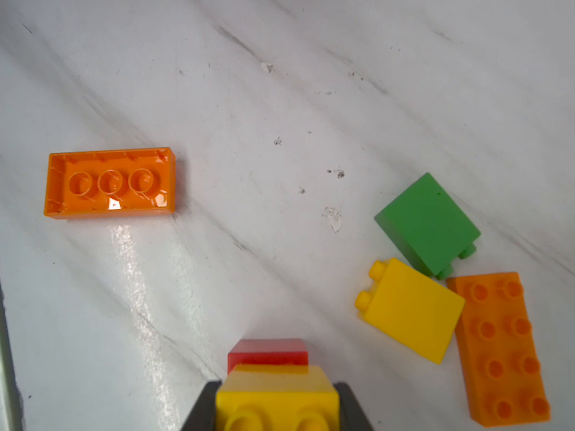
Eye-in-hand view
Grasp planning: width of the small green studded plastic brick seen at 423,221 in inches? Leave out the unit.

1.3

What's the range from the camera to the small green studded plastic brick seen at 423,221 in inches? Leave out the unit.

6.1

